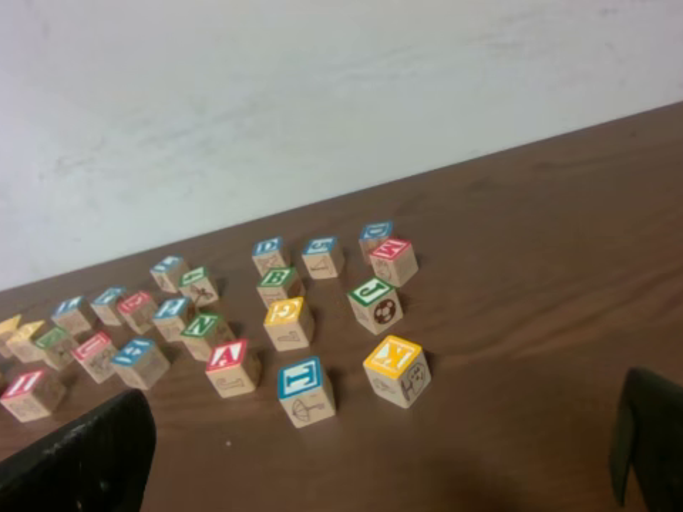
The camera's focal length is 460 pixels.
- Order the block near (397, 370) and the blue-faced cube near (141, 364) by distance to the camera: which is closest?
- The block.
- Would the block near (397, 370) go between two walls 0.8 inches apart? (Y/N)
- N.
